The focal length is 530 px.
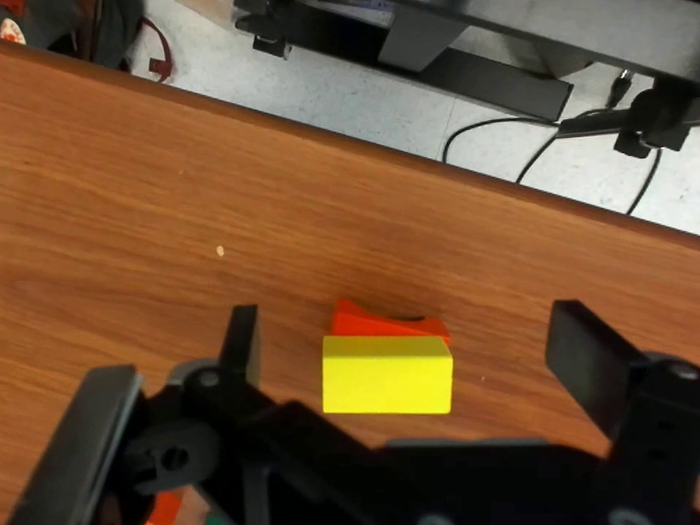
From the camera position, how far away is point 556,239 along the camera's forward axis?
0.294 m

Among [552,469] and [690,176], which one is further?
[690,176]

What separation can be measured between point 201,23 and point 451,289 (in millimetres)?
896

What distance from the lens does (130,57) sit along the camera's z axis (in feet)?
3.260

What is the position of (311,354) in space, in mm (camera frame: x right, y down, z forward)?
(-22, 52, 305)

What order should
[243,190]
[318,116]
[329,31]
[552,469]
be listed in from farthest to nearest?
[318,116], [329,31], [243,190], [552,469]

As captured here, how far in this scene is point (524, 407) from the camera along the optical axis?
31.2cm

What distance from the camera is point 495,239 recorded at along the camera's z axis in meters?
0.294

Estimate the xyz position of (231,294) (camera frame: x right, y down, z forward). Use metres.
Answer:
(-0.067, 0.018, 0.298)

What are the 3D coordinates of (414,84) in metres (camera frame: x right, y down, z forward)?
(0.117, -0.327, 0.991)

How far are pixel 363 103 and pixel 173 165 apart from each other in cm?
78.9

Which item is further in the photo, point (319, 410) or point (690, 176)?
point (690, 176)

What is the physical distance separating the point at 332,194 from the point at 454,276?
0.264 ft

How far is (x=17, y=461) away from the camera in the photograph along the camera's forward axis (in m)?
0.317

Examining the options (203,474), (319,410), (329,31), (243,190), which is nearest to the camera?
(203,474)

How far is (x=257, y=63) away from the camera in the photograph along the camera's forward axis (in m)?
1.006

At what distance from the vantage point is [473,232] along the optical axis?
0.293 metres

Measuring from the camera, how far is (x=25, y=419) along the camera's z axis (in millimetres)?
312

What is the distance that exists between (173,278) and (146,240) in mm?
26

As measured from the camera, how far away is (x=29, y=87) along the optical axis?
0.277 meters

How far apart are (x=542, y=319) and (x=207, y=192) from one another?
0.646ft

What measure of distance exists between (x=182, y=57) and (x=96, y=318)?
835 mm

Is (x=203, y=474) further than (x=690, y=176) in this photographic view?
No
